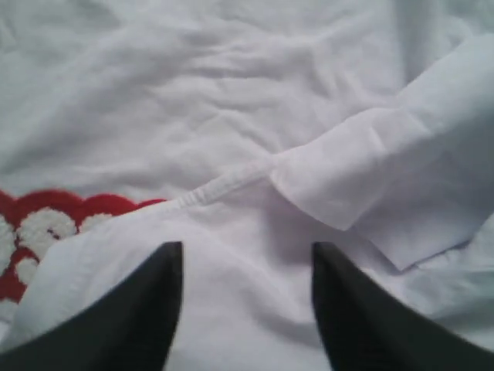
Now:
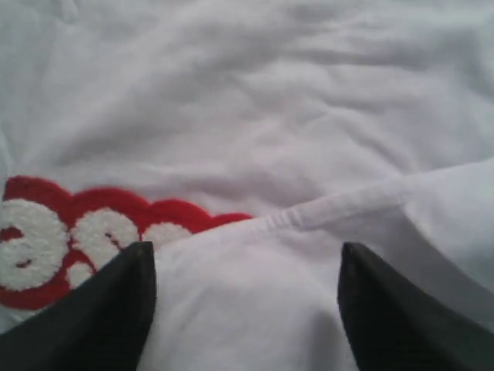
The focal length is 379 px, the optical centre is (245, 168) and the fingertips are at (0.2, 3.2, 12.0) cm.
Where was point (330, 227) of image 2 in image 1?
[224, 199]
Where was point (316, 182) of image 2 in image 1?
[213, 166]
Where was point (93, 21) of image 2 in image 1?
[29, 48]
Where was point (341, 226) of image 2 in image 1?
[232, 197]
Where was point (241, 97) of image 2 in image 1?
[153, 106]
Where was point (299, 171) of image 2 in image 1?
[199, 160]
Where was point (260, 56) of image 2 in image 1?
[165, 73]
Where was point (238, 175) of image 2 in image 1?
[153, 167]
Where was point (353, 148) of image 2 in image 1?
[237, 138]
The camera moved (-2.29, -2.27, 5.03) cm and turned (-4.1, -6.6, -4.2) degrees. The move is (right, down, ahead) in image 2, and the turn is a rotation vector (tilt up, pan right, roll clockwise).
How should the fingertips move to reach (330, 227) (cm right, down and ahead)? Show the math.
In image 1: (224, 199)
Lens distortion: small
Without the rotation = (224, 199) rotated by (4.1, 6.6, 4.2) degrees = (266, 172)
Shift in x = 266 - 330 = -64 px
Pixels from centre = 266 - 245 = 21 px
Depth = (focal length × move right - pixels from centre × move ahead) / shift = (379 × (-2.29) - 21 × 5.03) / (-64) = (-867.91 - 105.63) / (-64) = -973.54 / (-64) = 15.2 cm
Right of the camera = (x - centre x) × depth / focal length = (330 - 245) × 15.2 / 379 = 3.4 cm
Down from the camera = (y - centre y) × depth / focal length = (227 - 168) × 15.2 / 379 = 2.4 cm
Offset = (right, down, depth) - fingertips = (3.4, 2.4, 15.2) - (0.2, 3.2, 12.0) = (3.2, -0.8, 3.2) cm
Between the fingers? no
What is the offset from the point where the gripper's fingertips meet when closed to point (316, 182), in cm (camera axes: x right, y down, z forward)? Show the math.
In image 1: (213, 166)
Lens distortion: small
Without the rotation = (213, 166) rotated by (4.1, 6.6, 4.2) degrees = (258, 138)
Shift in x = 258 - 316 = -58 px
Pixels from centre = 258 - 245 = 13 px
Depth = (focal length × move right - pixels from centre × move ahead) / shift = (379 × (-2.29) - 13 × 5.03) / (-58) = (-867.91 - 65.39) / (-58) = -933.3 / (-58) = 16.1 cm
Right of the camera = (x - centre x) × depth / focal length = (316 - 245) × 16.1 / 379 = 3.0 cm
Down from the camera = (y - centre y) × depth / focal length = (182 - 168) × 16.1 / 379 = 0.6 cm
Offset = (right, down, depth) - fingertips = (3.0, 0.6, 16.1) - (0.2, 3.2, 12.0) = (2.8, -2.6, 4.1) cm
Between the fingers? no
